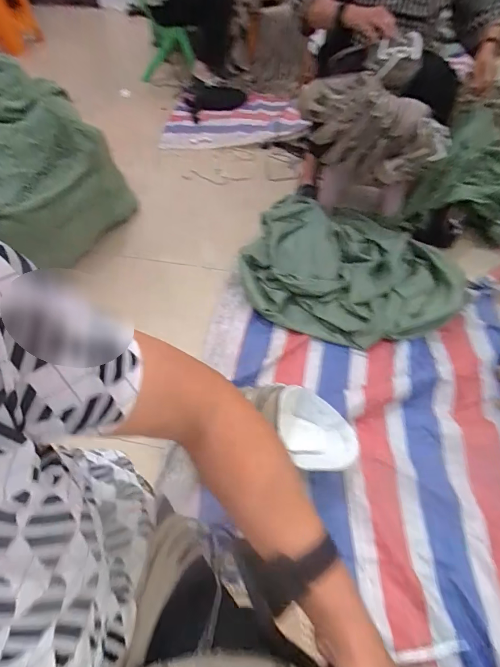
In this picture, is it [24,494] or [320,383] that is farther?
[320,383]

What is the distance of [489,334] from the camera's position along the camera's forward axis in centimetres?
100.8

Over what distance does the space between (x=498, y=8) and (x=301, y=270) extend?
1094 millimetres

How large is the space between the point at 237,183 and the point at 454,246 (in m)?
0.895

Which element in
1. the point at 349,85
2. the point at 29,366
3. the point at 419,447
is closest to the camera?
the point at 29,366

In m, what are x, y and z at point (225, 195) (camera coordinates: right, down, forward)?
(-0.106, -0.608, 1.556)

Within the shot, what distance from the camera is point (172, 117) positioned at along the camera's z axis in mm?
1921

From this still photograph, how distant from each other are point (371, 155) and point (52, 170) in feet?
2.967

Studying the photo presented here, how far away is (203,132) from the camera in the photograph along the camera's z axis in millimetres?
1706

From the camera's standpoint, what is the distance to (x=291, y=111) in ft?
6.138

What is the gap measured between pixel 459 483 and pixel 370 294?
52.3cm

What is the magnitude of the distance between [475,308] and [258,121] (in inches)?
56.33

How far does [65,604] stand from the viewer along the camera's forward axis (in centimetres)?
20.7

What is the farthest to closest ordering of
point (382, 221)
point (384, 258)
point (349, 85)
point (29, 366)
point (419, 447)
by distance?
point (382, 221) > point (384, 258) > point (349, 85) > point (419, 447) > point (29, 366)

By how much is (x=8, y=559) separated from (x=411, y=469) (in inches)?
31.01

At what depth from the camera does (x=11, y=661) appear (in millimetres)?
181

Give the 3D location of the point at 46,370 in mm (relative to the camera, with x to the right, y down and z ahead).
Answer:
(-110, 20, 190)

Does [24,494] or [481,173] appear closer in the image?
[24,494]

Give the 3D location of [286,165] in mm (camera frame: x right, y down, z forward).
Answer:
(163, -745, 1565)

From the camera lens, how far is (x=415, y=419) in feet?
2.772

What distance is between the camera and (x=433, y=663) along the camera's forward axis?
582 millimetres

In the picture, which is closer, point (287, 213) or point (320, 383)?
point (320, 383)

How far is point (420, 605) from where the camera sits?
0.643 metres
